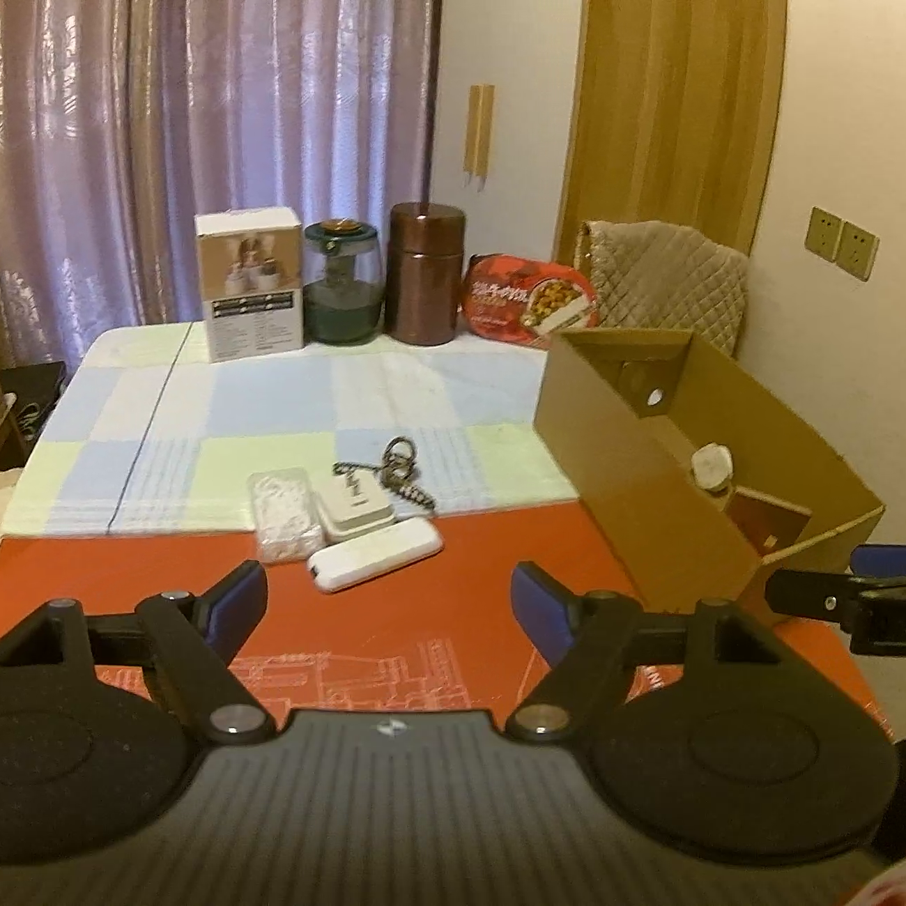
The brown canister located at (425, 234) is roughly 10.5 cm across.
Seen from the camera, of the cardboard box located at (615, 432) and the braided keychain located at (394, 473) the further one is the braided keychain.
